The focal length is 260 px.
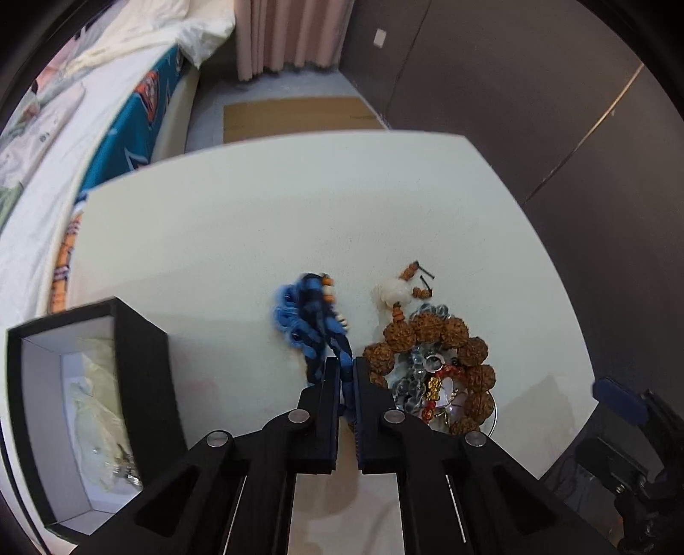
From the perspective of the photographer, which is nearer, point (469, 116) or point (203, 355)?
point (203, 355)

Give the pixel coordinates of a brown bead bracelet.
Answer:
(432, 342)

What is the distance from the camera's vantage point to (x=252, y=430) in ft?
0.400

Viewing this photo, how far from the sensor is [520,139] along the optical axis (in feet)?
1.527

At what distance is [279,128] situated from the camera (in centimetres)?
86.5

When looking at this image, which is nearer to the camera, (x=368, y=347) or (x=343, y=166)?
(x=368, y=347)

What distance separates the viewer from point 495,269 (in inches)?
7.66

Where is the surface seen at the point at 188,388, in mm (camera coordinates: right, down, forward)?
(-86, 51, 122)

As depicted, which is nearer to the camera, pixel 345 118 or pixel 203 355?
pixel 203 355

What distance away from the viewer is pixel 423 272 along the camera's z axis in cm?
18.0

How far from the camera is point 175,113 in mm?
487

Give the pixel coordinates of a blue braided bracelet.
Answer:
(314,318)

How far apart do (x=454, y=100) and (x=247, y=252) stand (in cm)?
85.1

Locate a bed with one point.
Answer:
(64, 128)

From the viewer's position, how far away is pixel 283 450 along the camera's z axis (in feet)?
0.205

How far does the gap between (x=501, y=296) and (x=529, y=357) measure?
0.185ft

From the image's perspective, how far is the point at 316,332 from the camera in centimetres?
13.3

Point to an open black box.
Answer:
(90, 410)

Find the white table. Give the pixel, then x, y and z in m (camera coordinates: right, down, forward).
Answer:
[257, 222], at (-0.059, -0.051, 0.169)

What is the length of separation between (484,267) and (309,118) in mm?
1064

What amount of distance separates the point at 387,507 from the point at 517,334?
159mm

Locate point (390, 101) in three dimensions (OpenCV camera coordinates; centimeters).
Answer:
(20.5, -84.8, 90.0)
